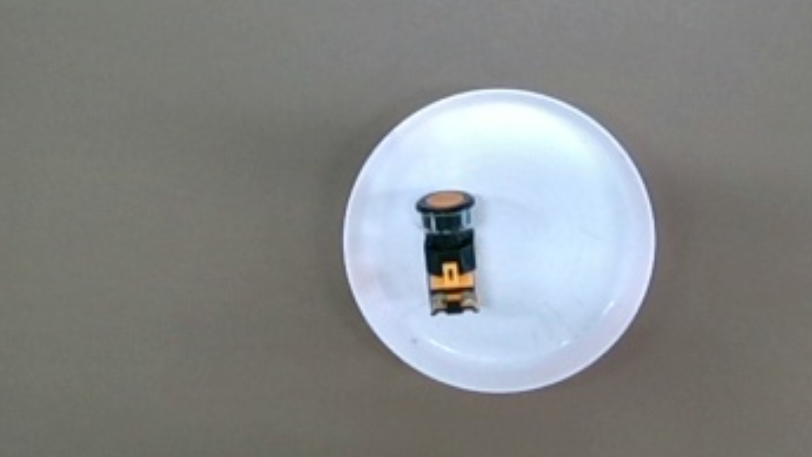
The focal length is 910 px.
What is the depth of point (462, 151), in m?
0.55
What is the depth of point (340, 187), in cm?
55.5
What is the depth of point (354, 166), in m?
0.55
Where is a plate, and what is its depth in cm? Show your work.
Location: (566, 241)
Opposite edges: (344, 241), (655, 241)
Span in pixels = 655 - 344 = 311 px
Real span: about 18.6 cm
Depth = focal length * real span / span in pixels = 910 * 18.6 / 311 = 54.4 cm
